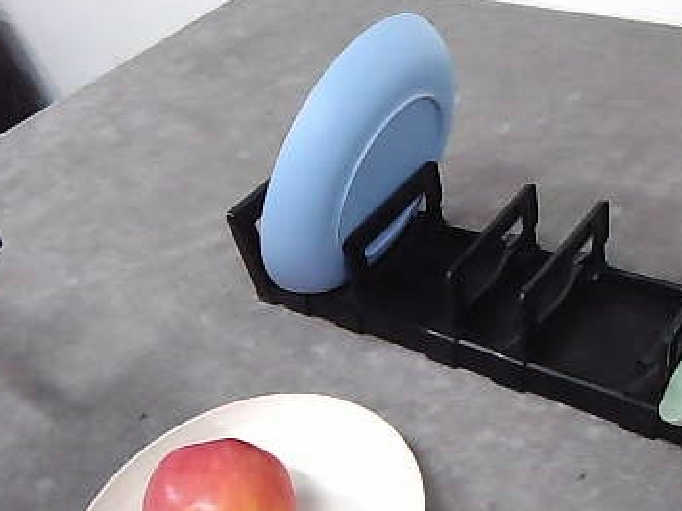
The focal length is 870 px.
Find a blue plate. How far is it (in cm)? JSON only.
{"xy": [371, 120], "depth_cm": 51.3}
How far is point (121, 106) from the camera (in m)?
0.93
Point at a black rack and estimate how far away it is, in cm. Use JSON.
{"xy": [577, 331], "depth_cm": 57.5}
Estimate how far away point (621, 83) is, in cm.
80.1
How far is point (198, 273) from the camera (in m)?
0.69
